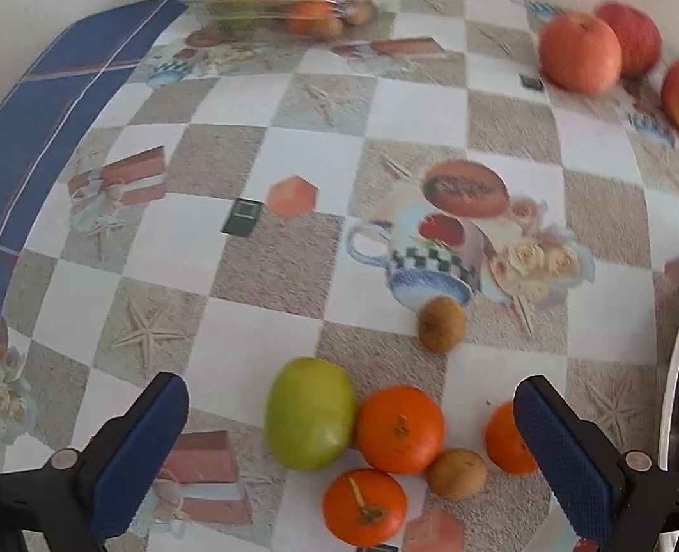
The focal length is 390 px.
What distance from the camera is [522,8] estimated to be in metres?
0.307

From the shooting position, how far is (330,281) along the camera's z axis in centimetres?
21.1

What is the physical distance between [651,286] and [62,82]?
1.952ft

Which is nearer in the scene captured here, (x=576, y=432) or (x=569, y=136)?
(x=576, y=432)

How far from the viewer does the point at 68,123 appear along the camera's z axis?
0.976 ft

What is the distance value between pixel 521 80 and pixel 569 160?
0.088m

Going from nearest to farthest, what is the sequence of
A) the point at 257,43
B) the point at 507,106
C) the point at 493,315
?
the point at 493,315 < the point at 507,106 < the point at 257,43

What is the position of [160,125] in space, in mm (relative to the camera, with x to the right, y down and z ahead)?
(-142, -118, 271)

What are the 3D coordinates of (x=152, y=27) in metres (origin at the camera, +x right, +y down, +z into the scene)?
(-0.222, -0.288, 0.354)

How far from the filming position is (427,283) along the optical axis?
206 millimetres

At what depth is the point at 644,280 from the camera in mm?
191

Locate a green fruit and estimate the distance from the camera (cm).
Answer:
[309,413], 15.1 cm

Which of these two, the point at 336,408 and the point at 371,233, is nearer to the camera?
the point at 336,408

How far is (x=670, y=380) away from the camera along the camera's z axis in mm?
138

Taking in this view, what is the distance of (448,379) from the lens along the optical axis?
18.6cm

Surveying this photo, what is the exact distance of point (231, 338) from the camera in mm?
203

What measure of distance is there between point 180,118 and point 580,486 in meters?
0.320

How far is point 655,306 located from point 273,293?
232mm

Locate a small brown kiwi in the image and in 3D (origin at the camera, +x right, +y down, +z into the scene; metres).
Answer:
(458, 474), at (0.050, 0.085, 0.147)
